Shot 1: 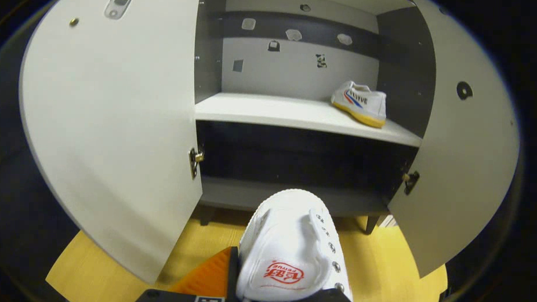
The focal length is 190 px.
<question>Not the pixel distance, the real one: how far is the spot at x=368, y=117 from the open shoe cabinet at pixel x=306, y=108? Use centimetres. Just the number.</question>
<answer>13.0</answer>
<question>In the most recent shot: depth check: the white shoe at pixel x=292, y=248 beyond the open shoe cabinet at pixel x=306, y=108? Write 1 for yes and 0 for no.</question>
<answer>0</answer>
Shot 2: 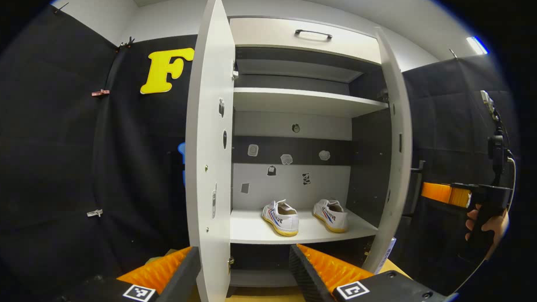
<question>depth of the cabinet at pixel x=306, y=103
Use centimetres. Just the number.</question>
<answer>57.4</answer>
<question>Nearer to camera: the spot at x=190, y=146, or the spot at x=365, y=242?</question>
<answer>spot at x=190, y=146</answer>
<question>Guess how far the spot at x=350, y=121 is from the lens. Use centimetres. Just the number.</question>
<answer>74.1</answer>
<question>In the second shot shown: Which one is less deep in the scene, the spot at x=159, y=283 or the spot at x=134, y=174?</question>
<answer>spot at x=159, y=283</answer>
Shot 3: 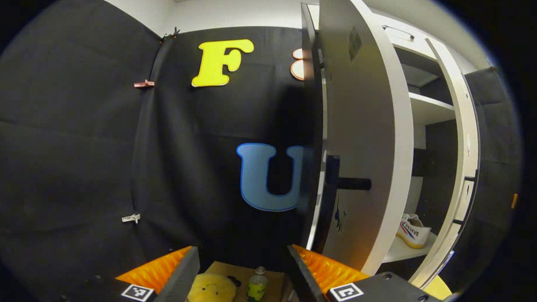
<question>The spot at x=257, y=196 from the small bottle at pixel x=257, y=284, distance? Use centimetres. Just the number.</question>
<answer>42.5</answer>
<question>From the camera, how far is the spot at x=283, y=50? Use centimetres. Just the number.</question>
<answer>79.8</answer>
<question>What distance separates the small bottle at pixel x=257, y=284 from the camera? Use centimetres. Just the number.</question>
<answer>50.0</answer>
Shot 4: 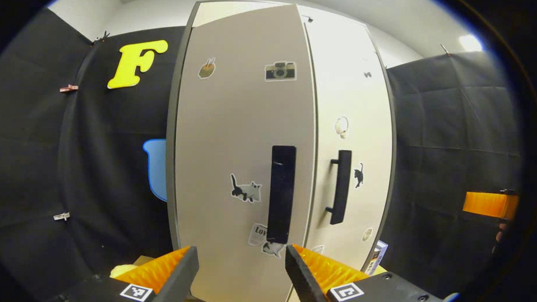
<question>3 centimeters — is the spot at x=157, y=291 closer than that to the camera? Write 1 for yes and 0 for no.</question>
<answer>0</answer>
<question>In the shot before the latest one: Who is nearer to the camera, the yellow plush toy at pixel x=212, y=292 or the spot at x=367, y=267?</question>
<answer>spot at x=367, y=267</answer>
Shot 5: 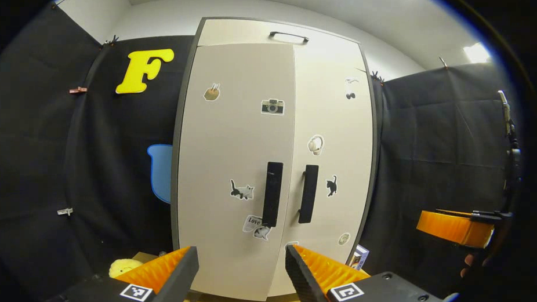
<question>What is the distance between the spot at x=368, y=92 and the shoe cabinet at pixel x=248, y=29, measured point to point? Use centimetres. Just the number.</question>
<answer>40.3</answer>
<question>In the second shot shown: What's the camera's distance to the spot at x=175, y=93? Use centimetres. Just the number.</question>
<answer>81.6</answer>
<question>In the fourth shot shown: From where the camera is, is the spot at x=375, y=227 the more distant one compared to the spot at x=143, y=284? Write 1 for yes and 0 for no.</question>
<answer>1</answer>
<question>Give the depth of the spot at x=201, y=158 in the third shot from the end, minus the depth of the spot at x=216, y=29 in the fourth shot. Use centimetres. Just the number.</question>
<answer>46.8</answer>
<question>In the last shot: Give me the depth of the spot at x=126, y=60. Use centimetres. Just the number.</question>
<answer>69.7</answer>
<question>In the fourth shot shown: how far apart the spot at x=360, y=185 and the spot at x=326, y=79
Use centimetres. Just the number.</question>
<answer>21.4</answer>
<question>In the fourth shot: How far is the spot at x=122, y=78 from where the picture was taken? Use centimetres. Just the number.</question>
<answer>63.1</answer>
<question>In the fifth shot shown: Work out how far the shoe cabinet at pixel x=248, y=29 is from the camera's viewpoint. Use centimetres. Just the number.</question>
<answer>44.4</answer>
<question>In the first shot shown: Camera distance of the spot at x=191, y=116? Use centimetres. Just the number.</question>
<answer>28.7</answer>
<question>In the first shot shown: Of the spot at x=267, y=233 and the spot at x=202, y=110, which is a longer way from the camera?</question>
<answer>spot at x=202, y=110</answer>
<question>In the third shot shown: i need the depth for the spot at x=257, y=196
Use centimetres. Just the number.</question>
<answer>77.9</answer>
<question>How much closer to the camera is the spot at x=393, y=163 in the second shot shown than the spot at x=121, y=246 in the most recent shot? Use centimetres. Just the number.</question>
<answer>18.0</answer>
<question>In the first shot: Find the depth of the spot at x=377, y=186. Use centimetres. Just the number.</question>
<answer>44.1</answer>
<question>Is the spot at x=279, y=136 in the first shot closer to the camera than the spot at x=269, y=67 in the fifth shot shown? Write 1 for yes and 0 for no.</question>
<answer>0</answer>
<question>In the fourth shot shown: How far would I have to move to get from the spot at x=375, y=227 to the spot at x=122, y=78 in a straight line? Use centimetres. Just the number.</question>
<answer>118.1</answer>
